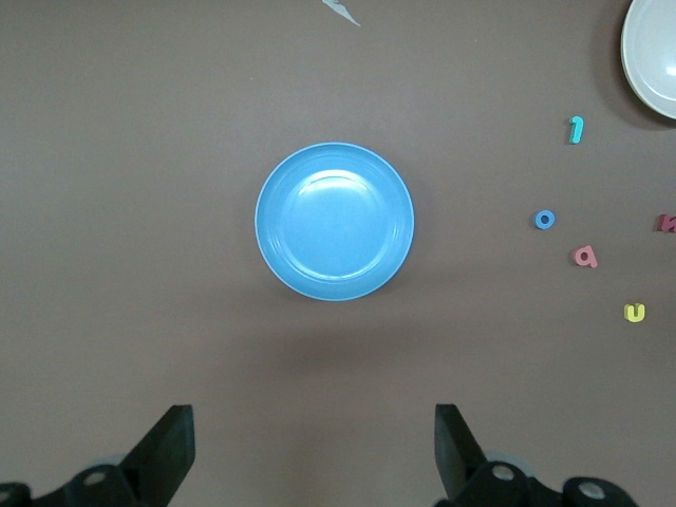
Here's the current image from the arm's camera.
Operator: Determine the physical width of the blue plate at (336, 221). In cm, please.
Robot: 19.8 cm
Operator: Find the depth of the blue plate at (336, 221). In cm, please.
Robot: 52.7 cm
